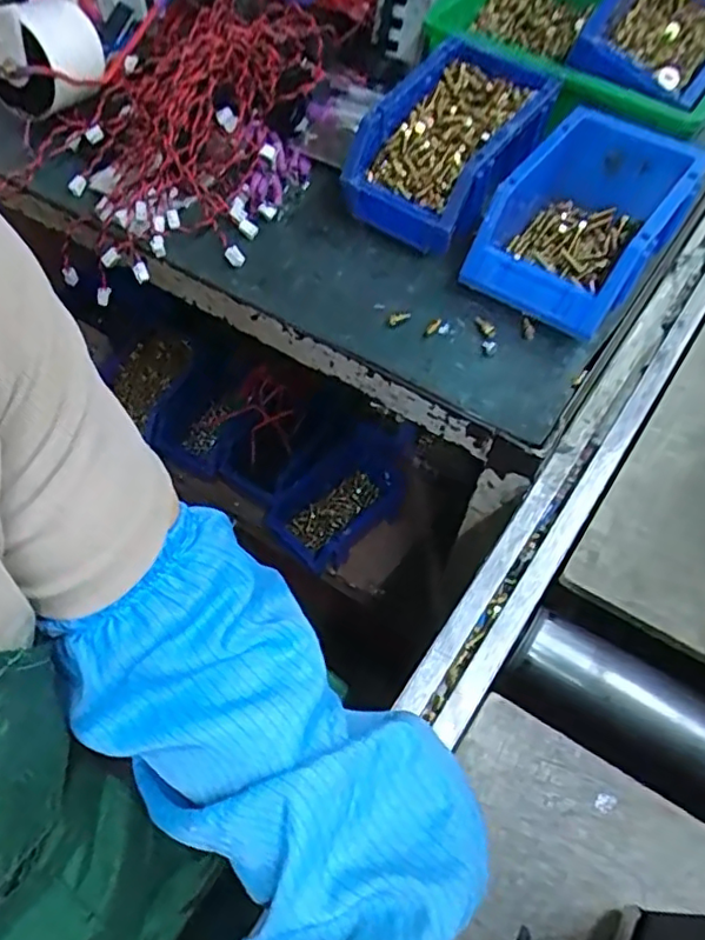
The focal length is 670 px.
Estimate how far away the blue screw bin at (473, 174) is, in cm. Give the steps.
Edge pixels: (504, 60), (375, 229)
Physical span: about 17.4 cm
Span in pixels = sqrt((504 - 375)^2 + (229 - 60)^2) = 213 px
Depth = focal length * physical span / span in pixels = 670 * 17.4 / 213 = 54.7 cm
